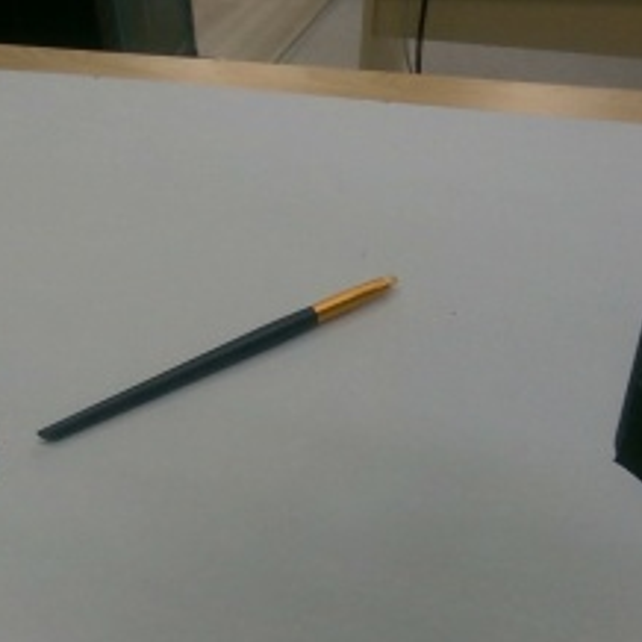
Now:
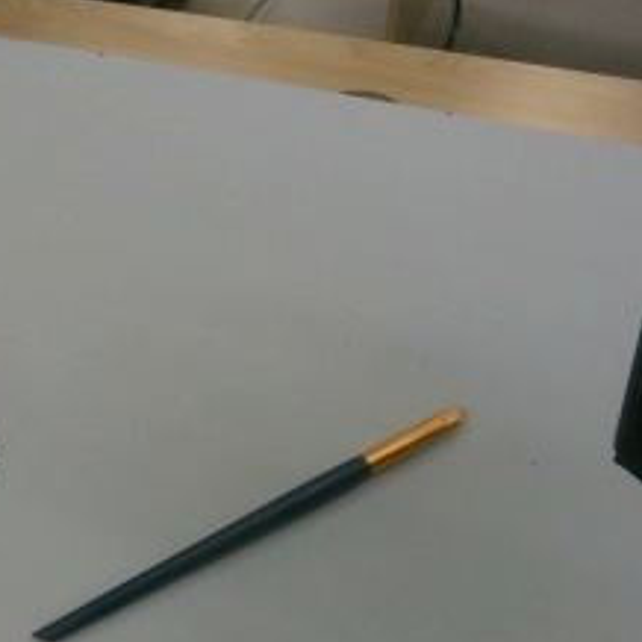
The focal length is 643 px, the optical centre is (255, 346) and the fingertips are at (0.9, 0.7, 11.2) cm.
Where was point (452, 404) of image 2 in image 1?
[385, 275]
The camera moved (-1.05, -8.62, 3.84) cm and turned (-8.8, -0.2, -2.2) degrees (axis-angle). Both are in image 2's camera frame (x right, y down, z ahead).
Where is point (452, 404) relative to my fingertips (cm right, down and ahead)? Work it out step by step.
In image 1: (385, 275)
Lens distortion: small
Without the rotation = (385, 275) rotated by (8.8, 0.2, 2.2) degrees = (396, 178)
Parallax in y = 178 − 404 = -226 px
Pixels from centre = 178 − 346 = -168 px
Depth = (focal length × move down − pixels from centre × move ahead) / parallax = (643 × (-8.62) − (-168) × 3.84) / (-226) = (-5542.66 − (-645.12)) / (-226) = -4897.54 / (-226) = 21.7 cm
Right of the camera = (x − centre x) × depth / focal length = (452 − 255) × 21.7 / 643 = 6.6 cm
Down from the camera = (y − centre y) × depth / focal length = (404 − 346) × 21.7 / 643 = 2.0 cm
Offset = (right, down, depth) − fingertips = (6.6, 2.0, 21.7) − (0.9, 0.7, 11.2) = (5.7, 1.3, 10.5) cm
Would the fingertips close on that exact spot? no
